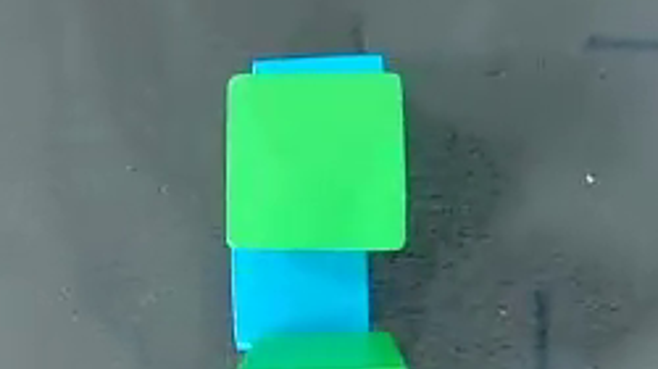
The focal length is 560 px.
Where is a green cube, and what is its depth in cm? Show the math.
Position in the image: (317, 172)
Edge pixels: (227, 160), (404, 160)
Size in the image = 404 - 227 = 177 px
Real size ≈ 2.9 cm
Depth = focal length * real size / size in the image = 560 * 2.9 / 177 = 9.2 cm
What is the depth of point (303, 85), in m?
0.09
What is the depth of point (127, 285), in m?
0.15
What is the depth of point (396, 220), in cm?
9.2
